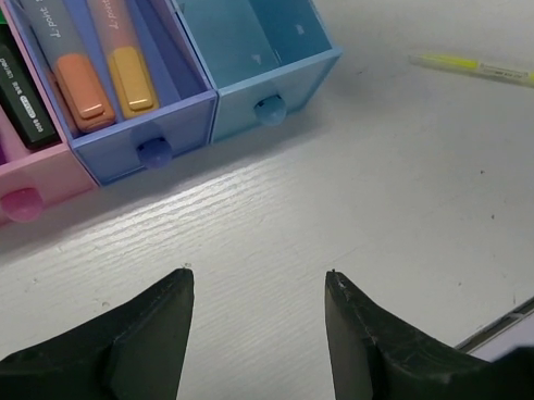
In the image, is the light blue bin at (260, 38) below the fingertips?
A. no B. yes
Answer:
A
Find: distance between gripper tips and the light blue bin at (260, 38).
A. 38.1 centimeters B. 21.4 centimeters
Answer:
B
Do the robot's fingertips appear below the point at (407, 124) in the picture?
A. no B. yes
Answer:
B
